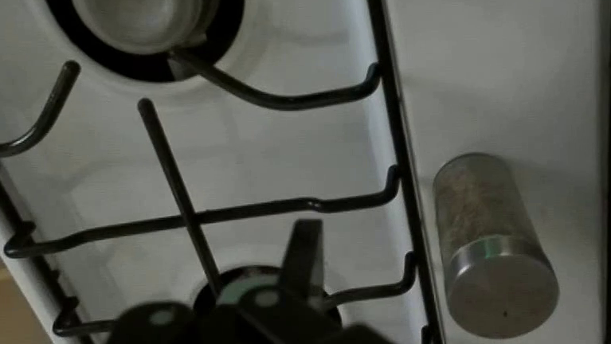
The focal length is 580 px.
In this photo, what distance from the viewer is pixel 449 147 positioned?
0.973ft

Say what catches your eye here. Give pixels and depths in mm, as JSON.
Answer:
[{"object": "stovetop", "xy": [491, 6], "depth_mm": 261}]

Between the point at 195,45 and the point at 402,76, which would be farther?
the point at 195,45

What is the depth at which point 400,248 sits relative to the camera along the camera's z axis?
35.2 centimetres

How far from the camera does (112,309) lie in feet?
1.35

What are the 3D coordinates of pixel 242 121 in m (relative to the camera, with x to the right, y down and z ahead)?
(-0.035, -0.028, 0.333)

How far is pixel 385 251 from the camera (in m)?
0.36

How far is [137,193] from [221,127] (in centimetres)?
7.2

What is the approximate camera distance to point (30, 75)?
332mm

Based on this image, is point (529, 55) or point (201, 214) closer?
point (529, 55)

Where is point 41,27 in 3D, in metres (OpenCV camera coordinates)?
(-0.135, -0.075, 0.319)

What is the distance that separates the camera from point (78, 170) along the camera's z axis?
1.190ft

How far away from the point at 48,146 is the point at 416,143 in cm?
21.2

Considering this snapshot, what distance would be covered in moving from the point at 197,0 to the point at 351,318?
0.22 m

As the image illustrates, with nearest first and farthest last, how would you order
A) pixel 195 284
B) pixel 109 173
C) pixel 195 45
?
pixel 195 45 < pixel 109 173 < pixel 195 284

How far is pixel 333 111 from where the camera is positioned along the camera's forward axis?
323 millimetres

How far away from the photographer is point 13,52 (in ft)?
1.07

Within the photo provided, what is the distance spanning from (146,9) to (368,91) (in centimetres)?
11.7
